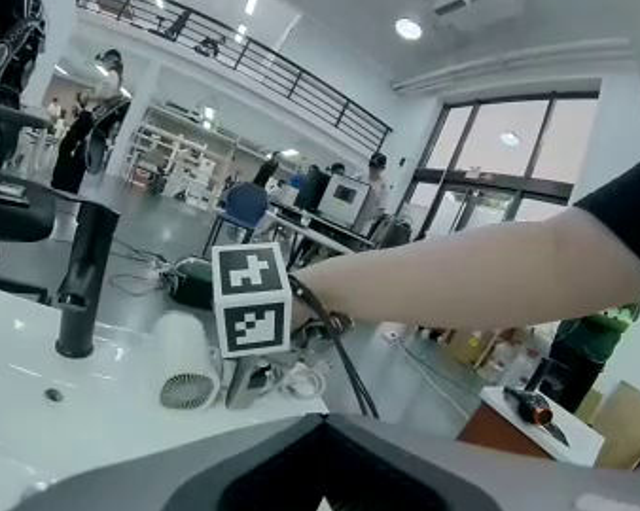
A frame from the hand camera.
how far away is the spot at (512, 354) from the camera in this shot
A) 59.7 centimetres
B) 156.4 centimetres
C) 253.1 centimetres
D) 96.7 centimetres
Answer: C
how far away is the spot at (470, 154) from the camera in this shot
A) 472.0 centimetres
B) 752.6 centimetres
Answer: A
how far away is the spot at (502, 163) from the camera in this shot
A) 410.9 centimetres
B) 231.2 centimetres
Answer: A
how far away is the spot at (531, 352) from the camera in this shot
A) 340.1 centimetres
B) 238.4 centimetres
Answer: B
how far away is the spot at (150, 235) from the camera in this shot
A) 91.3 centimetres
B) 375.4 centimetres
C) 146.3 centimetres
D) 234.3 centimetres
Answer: D
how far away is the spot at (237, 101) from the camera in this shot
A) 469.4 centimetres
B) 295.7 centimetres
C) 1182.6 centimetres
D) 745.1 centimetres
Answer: A
